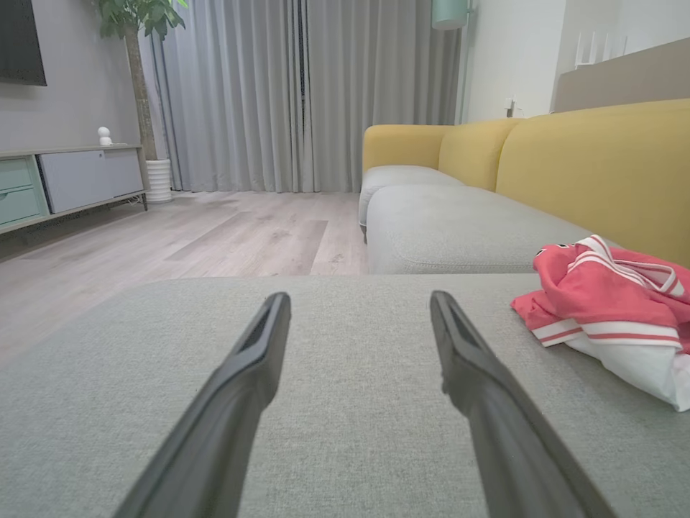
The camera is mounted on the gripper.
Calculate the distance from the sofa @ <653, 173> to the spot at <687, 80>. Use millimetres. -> Approximately 539 millimetres
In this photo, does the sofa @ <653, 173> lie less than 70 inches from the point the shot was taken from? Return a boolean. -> True
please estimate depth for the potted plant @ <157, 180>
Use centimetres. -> Approximately 307.5 centimetres
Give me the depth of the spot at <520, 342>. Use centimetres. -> Approximately 31.9 centimetres
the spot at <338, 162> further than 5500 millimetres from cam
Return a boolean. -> False
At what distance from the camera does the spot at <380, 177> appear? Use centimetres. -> Approximately 206.4 centimetres
